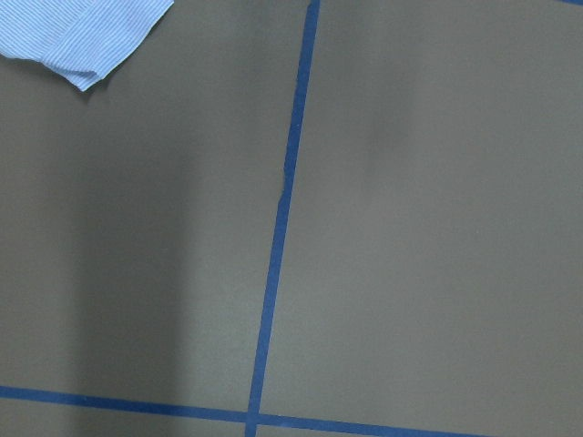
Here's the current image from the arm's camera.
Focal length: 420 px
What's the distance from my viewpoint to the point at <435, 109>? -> 0.354 m
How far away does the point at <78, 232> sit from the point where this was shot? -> 0.343 m
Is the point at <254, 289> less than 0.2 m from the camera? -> no
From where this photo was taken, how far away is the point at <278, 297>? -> 0.360 m
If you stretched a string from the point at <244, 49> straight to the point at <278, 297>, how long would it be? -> 0.206 m
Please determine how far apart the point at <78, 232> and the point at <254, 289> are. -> 0.151 m
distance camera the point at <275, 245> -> 0.356 m
